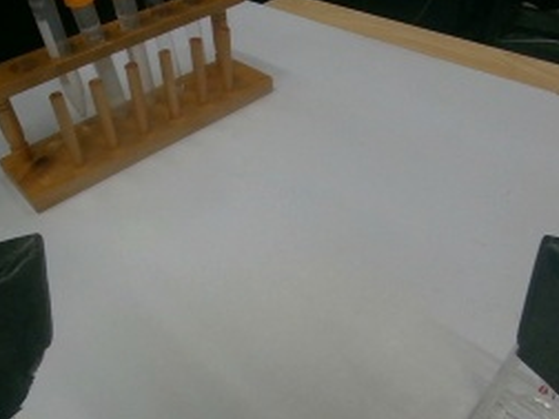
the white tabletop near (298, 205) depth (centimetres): 34.4
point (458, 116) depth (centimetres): 42.0
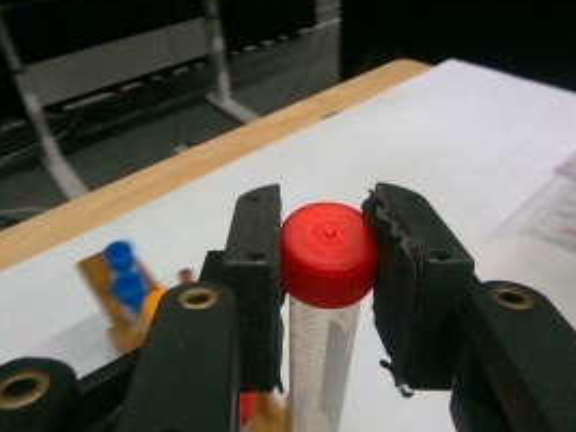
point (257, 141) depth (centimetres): 63.9
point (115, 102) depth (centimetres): 217.7
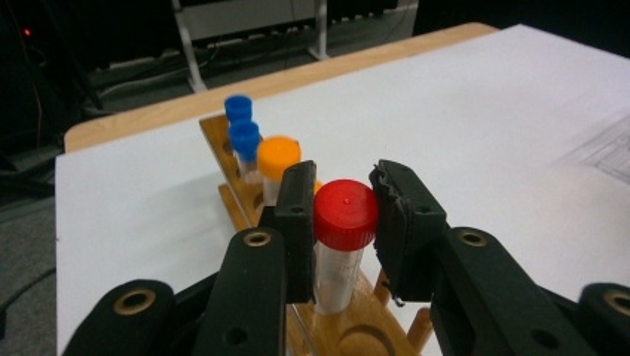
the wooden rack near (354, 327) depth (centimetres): 13.2
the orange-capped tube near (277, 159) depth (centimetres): 15.0
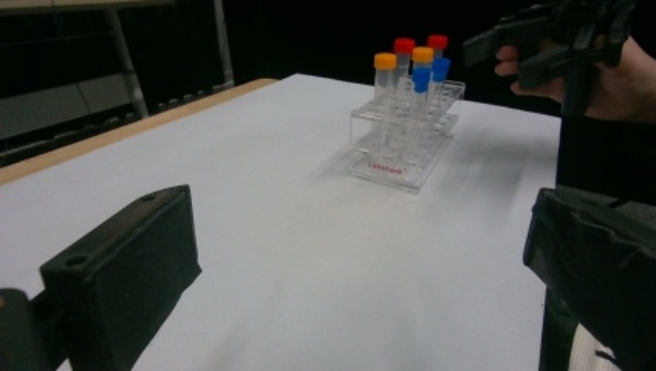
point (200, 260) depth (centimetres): 26.2
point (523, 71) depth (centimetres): 26.8
